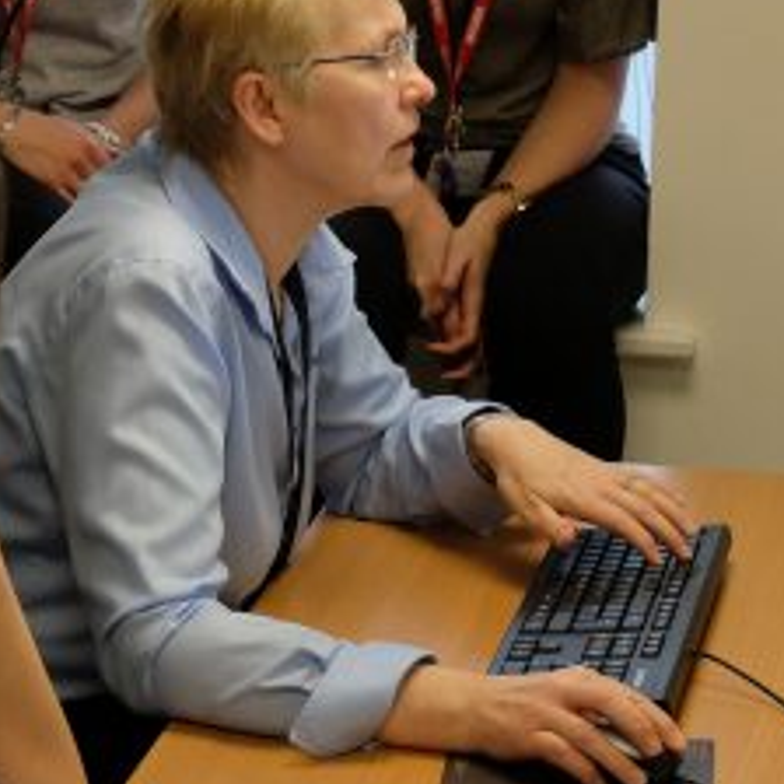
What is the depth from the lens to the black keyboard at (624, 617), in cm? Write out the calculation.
Opposite edges: (490, 671), (727, 528)
Actual size parallel to the image plane ≈ 21.6 cm
Size in the image = sqrt((727 - 490)^2 + (671 - 528)^2) = 277 px
Focal length ≈ 2940 px
Depth = focal length * actual size / size in the image = 2940 * 21.6 / 277 = 229.3 cm
